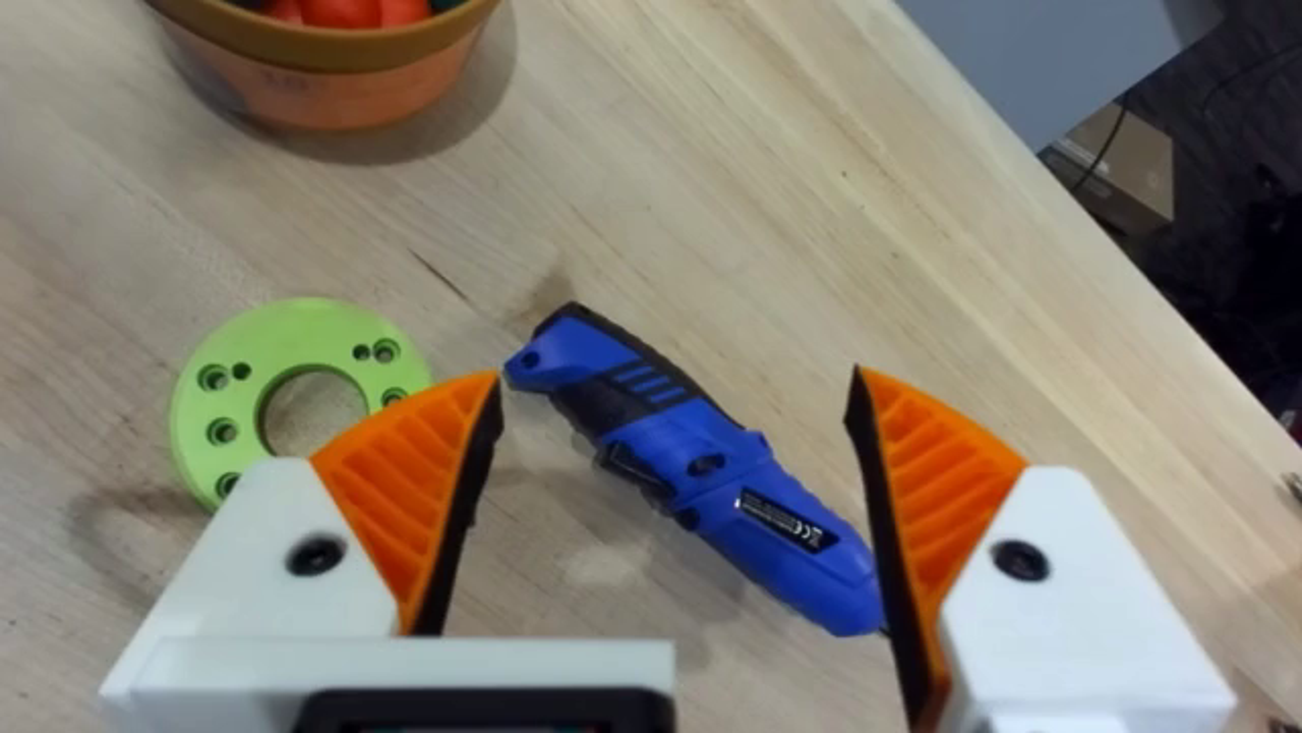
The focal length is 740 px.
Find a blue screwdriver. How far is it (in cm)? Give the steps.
Pixel: (704, 491)
Edge pixels: (675, 520), (747, 429)
Apparent span = √((747 − 675)² + (520 − 429)²) = 116 px
Real span ≈ 4.7 cm
Distance = focal length × real span / apparent span = 740 × 4.7 / 116 = 30.0 cm
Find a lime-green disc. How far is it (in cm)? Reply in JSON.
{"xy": [283, 387], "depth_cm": 28.5}
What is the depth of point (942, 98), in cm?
45.4
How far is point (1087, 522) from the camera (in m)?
0.10
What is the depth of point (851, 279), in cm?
39.9
